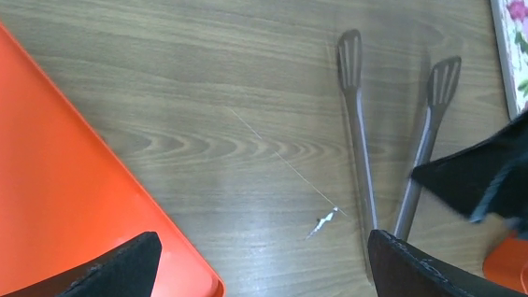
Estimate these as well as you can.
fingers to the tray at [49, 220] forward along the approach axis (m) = 0.082
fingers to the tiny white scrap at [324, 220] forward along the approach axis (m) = 0.139
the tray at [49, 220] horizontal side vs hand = left
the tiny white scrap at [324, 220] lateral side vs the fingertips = right
